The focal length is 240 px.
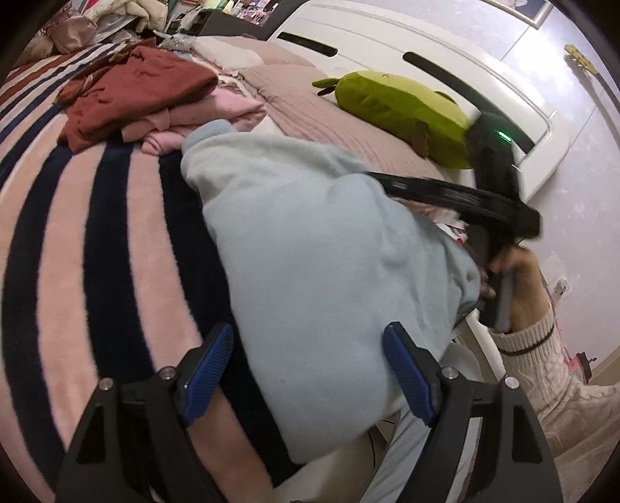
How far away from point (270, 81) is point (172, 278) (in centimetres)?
57.6

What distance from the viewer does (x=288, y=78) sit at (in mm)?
474

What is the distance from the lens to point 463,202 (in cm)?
15.3

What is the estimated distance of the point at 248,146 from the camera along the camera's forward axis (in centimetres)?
16.8

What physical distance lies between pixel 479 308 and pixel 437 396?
0.195m

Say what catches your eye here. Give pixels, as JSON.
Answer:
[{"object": "striped blanket", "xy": [77, 240]}]

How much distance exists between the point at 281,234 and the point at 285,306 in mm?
39

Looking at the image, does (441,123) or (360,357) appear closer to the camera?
(360,357)

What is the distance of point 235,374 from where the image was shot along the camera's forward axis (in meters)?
0.111

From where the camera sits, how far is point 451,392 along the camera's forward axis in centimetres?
6.2

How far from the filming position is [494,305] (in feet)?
0.619

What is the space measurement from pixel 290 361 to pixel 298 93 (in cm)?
51.9

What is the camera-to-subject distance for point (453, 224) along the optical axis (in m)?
0.514

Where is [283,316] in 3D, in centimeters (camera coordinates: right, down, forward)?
(-1.2, 2.7, 11.5)

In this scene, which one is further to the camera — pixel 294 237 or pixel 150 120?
pixel 150 120

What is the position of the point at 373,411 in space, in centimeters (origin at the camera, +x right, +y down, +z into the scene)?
(3.3, 7.7, 10.1)

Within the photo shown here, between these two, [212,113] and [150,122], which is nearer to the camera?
[150,122]

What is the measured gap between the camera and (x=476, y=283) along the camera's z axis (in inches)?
6.87
